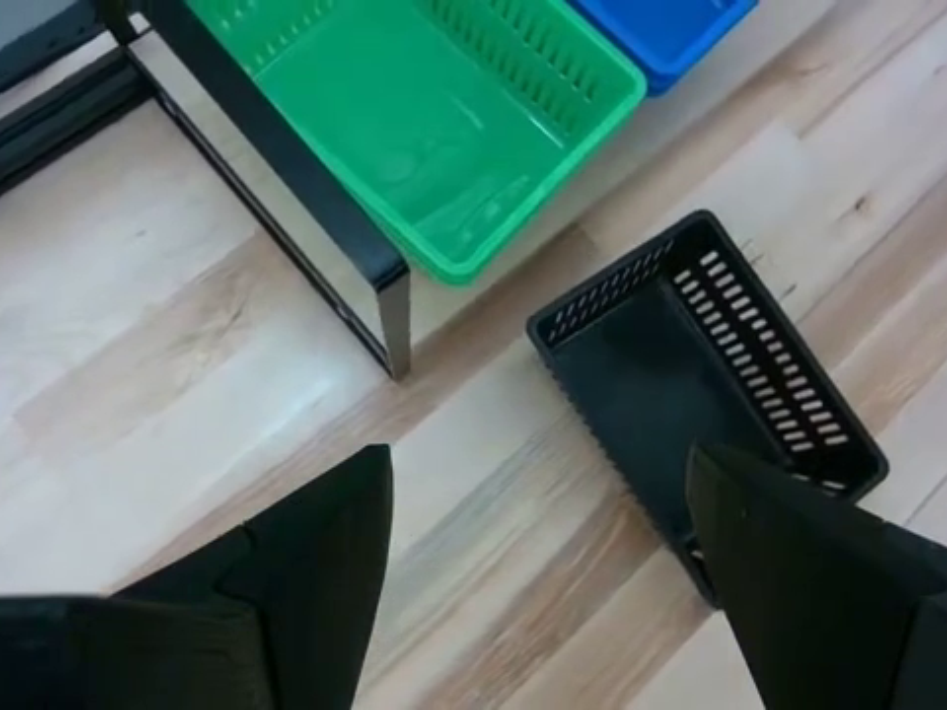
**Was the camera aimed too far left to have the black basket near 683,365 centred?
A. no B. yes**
B

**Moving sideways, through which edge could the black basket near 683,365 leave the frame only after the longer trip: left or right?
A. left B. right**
A

